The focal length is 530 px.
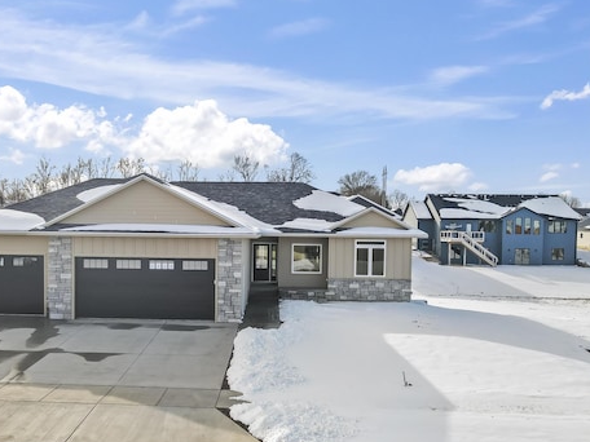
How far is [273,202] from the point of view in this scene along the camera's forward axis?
22973mm

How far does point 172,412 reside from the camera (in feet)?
29.4

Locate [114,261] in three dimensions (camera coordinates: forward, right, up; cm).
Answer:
(1609, -567, -128)

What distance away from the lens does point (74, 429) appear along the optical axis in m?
8.04

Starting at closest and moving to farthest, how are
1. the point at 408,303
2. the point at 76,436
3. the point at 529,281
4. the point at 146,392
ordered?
1. the point at 76,436
2. the point at 146,392
3. the point at 408,303
4. the point at 529,281

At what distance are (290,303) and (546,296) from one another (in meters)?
18.1

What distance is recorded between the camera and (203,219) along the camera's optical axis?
16.5 m

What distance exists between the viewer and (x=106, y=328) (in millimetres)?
14789

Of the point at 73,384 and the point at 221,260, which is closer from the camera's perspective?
the point at 73,384

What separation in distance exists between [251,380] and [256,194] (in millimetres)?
13925

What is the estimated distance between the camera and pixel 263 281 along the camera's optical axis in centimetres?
2175

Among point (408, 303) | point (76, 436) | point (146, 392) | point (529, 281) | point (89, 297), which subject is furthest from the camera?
point (529, 281)

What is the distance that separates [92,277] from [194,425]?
910 cm

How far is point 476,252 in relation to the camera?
139 feet

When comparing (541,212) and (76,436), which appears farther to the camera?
(541,212)

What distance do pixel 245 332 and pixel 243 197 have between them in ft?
33.4

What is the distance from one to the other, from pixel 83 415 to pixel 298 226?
12783mm

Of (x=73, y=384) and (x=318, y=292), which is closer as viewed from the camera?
(x=73, y=384)

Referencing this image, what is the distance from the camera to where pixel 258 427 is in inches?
330

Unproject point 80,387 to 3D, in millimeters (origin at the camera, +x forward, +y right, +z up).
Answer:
(10049, -4276, -3321)

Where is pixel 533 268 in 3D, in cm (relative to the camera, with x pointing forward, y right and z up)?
(4174, 1813, -368)

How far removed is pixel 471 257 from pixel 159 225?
34.0 m

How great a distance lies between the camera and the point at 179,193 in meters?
16.3
